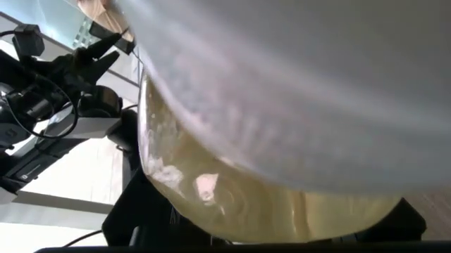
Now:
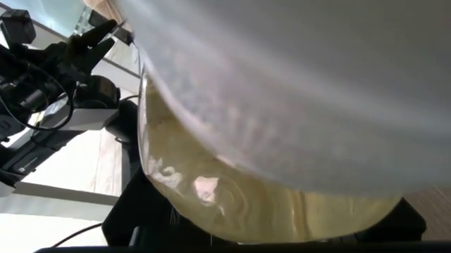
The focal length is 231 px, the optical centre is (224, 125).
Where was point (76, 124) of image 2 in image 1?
[80, 132]
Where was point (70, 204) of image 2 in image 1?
[69, 213]
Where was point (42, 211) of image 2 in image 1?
[40, 220]
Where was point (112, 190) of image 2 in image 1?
[109, 199]
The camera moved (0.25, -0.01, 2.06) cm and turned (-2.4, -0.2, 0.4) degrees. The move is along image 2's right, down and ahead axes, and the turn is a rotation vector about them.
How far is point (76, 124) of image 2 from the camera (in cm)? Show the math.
Match in image 1: (80, 132)
Lens distortion: small
Corrected for the turn = (80, 132) rotated by (2.4, 0.2, -0.4) degrees = (81, 123)
Parallax in x = 81 - 76 = 5 px, too small to triangulate
Depth by eye ≈ 45.9 cm
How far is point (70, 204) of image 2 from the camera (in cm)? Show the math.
Match in image 1: (69, 213)
Lens distortion: small
Corrected for the turn = (69, 213) rotated by (2.4, 0.2, -0.4) degrees = (73, 203)
Parallax in x = 73 - 70 = 3 px, too small to triangulate
Depth by eye ≈ 167.2 cm
